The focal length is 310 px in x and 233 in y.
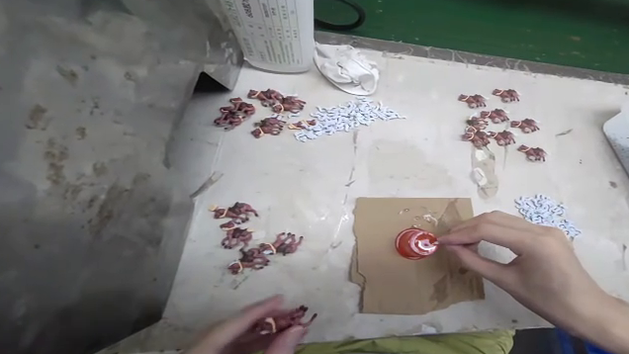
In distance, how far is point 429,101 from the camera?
13.86 inches

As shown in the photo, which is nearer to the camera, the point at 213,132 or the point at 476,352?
the point at 213,132

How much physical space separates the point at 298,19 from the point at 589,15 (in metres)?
0.554

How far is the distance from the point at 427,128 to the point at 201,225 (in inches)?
10.45

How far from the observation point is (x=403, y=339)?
396mm

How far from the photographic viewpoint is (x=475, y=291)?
0.275 metres

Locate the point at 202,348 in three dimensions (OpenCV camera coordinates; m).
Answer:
(-0.056, 0.120, 0.187)

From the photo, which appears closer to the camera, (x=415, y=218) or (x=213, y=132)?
(x=415, y=218)

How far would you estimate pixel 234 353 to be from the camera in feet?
0.743

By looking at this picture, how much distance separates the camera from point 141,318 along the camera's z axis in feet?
0.843

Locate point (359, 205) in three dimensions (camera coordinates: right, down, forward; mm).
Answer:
(47, 38, 312)

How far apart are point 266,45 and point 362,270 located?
29.5cm

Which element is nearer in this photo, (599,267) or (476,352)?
(599,267)

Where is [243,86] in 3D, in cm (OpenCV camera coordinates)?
(-7.2, -13.0, 35.7)

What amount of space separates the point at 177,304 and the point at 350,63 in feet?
1.086

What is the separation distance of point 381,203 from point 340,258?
80 mm

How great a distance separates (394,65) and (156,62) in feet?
0.877

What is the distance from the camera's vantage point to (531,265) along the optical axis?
190 millimetres

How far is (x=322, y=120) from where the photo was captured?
0.341 m

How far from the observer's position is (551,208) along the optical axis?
0.301 m

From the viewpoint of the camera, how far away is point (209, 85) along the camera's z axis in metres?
0.355
